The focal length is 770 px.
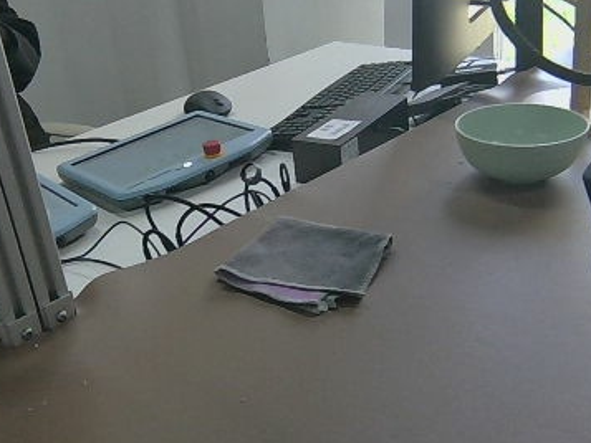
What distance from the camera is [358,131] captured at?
3.694ft

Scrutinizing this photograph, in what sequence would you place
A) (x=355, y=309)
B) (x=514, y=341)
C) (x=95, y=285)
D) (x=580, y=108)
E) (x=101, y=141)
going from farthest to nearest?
(x=101, y=141)
(x=580, y=108)
(x=95, y=285)
(x=355, y=309)
(x=514, y=341)

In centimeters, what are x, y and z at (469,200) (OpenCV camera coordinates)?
(17.6, -2.1, 80.0)

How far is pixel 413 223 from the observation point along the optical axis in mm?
765

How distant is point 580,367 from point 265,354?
0.731ft

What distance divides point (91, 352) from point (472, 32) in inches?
32.16

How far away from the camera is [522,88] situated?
1106mm

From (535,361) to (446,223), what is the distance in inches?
8.88

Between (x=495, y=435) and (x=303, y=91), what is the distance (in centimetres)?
111.1

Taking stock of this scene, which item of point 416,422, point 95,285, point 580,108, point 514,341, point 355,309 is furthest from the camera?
point 580,108

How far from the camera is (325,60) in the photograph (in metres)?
1.737

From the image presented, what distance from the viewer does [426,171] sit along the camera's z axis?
87.9cm

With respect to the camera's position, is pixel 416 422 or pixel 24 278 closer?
pixel 416 422

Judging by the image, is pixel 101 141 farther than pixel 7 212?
Yes

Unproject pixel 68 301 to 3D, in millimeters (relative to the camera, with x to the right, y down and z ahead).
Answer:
(-194, 69, 647)

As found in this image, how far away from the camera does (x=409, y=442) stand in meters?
0.494

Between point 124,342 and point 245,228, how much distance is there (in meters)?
0.209

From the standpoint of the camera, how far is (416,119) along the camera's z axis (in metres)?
1.273

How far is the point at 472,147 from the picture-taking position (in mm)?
813

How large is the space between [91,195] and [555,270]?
71.4 centimetres

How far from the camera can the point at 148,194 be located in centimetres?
110.4

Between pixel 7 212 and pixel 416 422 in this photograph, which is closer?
pixel 416 422

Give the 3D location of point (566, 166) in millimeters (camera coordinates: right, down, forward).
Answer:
(276, -57, 809)
